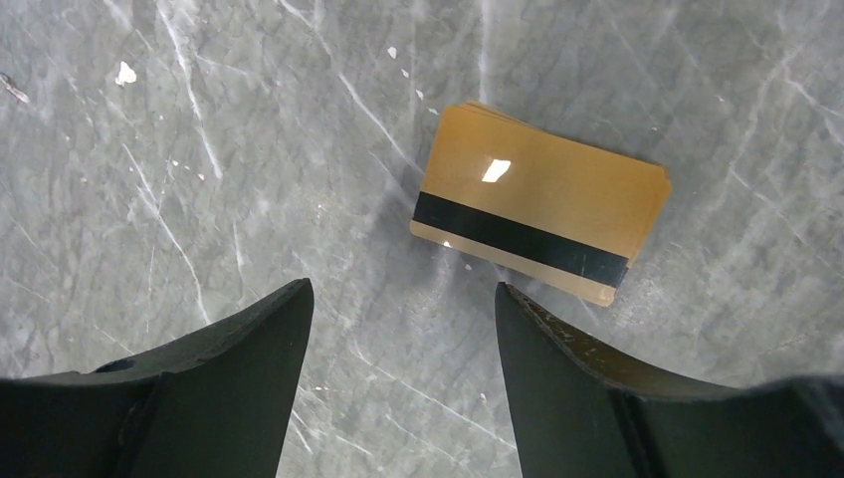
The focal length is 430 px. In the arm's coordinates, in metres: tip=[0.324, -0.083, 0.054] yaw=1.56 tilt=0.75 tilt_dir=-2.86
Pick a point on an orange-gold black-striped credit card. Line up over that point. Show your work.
Orange-gold black-striped credit card: at (540, 203)
Spot straight below the gripper: (432, 265)
Gap right in the picture ≈ 0.045 m
Gap up in the picture ≈ 0.029 m
Picture right, in the arm's axes = (cos(yaw), sin(yaw)) = (cos(1.56), sin(1.56)) = (0.011, 1.000)
Picture up, in the arm's axes = (-sin(yaw), cos(yaw)) = (-1.000, 0.011)
Move = gap right * picture right + gap up * picture up = 0.045 * (0.011, 1.000) + 0.029 * (-1.000, 0.011) = (-0.029, 0.045) m
Goal = tip + move = (0.324, -0.083) + (-0.029, 0.045) = (0.295, -0.038) m
Distance to move = sqrt((-0.029)^2 + 0.045^2) = 0.054 m
Lined up before moving (within 0.02 m)? 0.054 >= 0.02, so no
